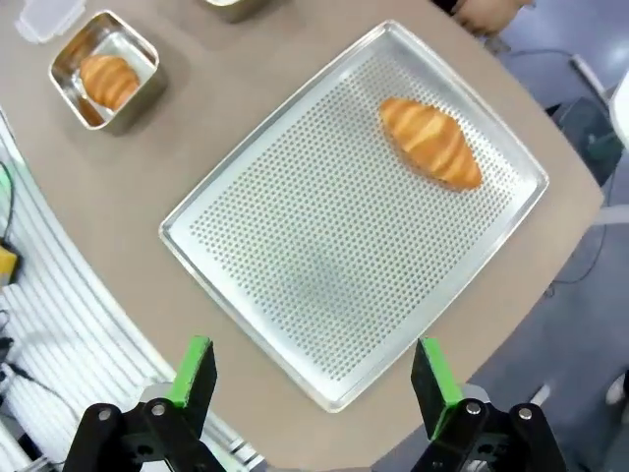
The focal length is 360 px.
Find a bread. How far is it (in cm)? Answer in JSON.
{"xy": [430, 140], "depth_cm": 35.9}
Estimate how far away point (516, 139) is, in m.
0.395
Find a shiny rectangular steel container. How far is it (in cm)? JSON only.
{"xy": [105, 34], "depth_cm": 40.5}
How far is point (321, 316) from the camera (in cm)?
40.3
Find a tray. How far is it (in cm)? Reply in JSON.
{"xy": [330, 250], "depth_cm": 40.5}
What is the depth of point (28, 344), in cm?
54.1
